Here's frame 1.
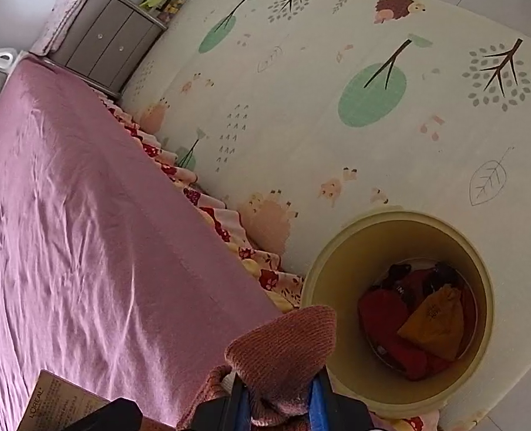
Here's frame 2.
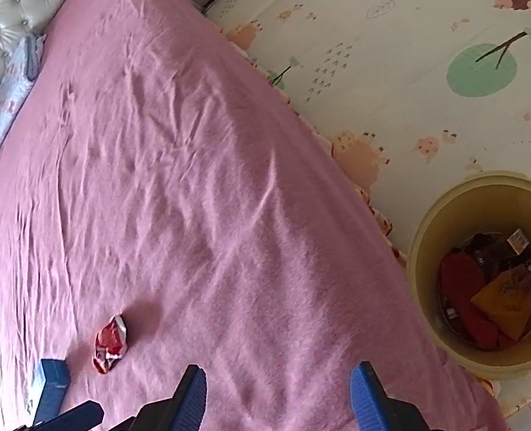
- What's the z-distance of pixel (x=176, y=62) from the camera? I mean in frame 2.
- Somewhere near 524 millimeters.
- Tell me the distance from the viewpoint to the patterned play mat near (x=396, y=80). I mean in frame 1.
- The depth is 841 millimeters.
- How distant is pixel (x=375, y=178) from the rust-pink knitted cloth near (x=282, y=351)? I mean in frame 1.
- It comes to 739 millimeters.
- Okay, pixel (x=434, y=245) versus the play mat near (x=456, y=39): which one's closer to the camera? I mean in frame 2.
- That's pixel (x=434, y=245).
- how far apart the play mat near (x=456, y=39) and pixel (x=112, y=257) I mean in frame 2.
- Just about 979 millimeters.
